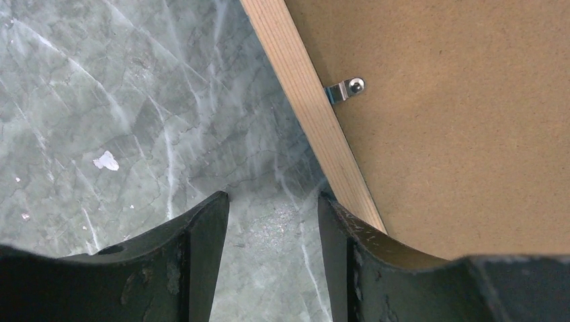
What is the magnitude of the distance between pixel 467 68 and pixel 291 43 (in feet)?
0.245

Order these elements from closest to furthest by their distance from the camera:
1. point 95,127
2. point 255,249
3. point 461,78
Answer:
point 461,78, point 95,127, point 255,249

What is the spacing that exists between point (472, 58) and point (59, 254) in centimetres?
23.8

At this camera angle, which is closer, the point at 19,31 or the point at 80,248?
the point at 19,31

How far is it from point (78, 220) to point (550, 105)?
0.790ft

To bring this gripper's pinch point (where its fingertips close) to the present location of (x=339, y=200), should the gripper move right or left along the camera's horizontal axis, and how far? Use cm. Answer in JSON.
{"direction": "right", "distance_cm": 3.2}

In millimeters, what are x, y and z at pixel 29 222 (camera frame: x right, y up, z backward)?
(-145, -34, -163)

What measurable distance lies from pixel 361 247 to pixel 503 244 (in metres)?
0.119

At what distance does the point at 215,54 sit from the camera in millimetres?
129

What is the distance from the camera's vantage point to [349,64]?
0.121m

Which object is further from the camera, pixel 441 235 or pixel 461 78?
pixel 441 235

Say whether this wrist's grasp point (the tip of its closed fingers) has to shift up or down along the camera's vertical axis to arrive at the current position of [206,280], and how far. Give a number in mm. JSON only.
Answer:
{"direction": "down", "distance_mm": 27}

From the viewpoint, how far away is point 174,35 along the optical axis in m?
0.127

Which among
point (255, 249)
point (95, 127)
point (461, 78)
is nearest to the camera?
point (461, 78)

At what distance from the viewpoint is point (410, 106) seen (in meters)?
0.127

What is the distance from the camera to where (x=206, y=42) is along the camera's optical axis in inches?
5.01

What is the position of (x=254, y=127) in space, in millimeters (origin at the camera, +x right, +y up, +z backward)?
(-14, 17, -140)

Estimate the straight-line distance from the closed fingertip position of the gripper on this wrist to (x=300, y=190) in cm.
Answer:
1.5

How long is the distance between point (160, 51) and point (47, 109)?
6.6 centimetres

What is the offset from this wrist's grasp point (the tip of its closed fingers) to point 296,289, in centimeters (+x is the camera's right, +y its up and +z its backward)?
(1.4, -5.9, -2.5)

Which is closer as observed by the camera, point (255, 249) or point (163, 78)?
point (163, 78)

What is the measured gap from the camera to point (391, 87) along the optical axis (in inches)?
4.89

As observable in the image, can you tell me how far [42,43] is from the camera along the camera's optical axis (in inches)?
5.11

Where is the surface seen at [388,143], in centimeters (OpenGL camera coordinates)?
(4.8, 0.9, -13.5)

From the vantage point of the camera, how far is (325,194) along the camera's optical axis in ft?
0.456

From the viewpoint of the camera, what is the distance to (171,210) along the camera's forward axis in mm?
158

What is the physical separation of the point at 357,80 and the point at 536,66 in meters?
0.073
